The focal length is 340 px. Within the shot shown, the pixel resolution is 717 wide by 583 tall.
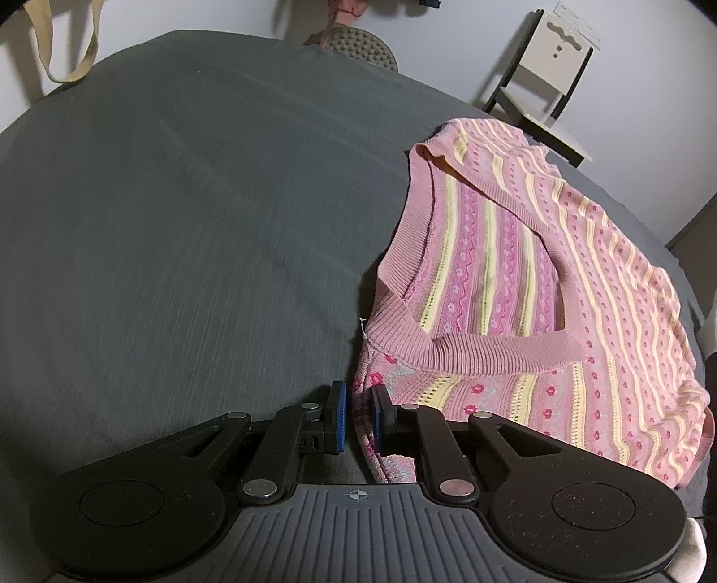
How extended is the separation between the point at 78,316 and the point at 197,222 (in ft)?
0.30

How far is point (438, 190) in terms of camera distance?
0.28 metres

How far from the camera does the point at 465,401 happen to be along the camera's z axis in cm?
16.9

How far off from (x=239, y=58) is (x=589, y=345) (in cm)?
52.1

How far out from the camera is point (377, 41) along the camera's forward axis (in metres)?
1.16

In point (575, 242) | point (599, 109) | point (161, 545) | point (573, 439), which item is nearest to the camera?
point (161, 545)

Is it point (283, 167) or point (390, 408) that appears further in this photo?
point (283, 167)

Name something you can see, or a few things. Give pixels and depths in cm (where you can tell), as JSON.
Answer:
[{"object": "grey table cover", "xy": [179, 224], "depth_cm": 17.7}, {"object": "chair", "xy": [546, 90], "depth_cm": 118.8}, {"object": "pink knitted sweater", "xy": [515, 278], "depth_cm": 25.3}, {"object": "hanging beige strap", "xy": [43, 36]}, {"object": "round cushion", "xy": [358, 45], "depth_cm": 115.9}]

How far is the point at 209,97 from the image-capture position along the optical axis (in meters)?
0.26

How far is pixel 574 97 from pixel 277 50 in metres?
1.65

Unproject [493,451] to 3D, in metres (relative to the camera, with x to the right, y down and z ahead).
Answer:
(0.032, 0.033, 0.069)

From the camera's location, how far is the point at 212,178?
0.20 meters

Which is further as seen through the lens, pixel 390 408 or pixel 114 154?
pixel 114 154

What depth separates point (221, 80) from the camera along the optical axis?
28.6 centimetres

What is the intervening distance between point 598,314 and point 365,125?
0.31 meters

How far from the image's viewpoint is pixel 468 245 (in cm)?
25.3

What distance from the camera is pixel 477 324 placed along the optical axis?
209 millimetres

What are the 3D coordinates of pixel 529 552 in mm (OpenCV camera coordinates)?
(28, 39, 38)
